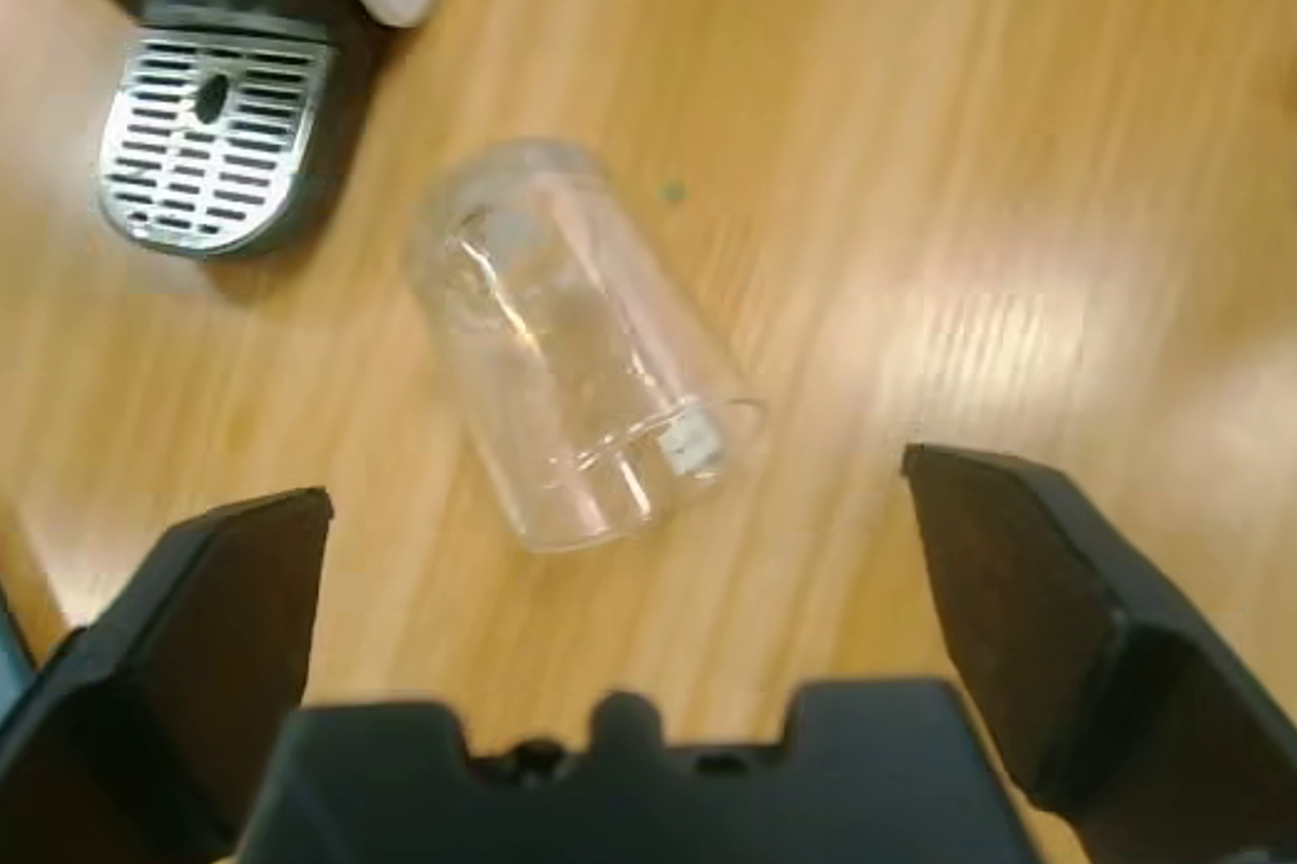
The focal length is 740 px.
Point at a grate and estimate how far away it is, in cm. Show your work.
Position in the image: (210, 125)
Edge pixels: (175, 251), (234, 38)
Size in the image = √((234 - 175)² + (251 - 38)²) = 221 px
Actual size ≈ 7.5 cm
Distance from the camera = focal length × actual size / size in the image = 740 × 7.5 / 221 = 25.1 cm
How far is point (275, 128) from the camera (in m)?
0.239
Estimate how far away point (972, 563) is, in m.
0.100
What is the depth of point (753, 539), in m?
0.215
